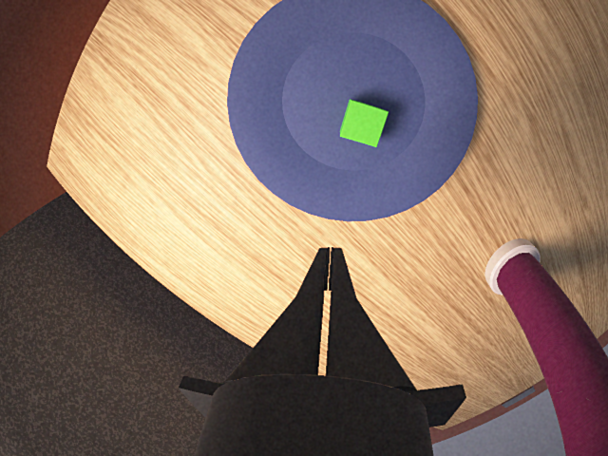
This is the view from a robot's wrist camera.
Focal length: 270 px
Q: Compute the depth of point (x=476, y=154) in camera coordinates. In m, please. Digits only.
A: 0.249
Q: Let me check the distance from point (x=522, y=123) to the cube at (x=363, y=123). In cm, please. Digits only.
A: 19.8
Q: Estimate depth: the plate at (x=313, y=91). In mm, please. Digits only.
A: 241
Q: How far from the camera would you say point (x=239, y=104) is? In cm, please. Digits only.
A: 24.3
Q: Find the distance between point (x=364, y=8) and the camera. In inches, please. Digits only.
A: 7.4
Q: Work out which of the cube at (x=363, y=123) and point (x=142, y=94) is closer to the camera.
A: cube at (x=363, y=123)
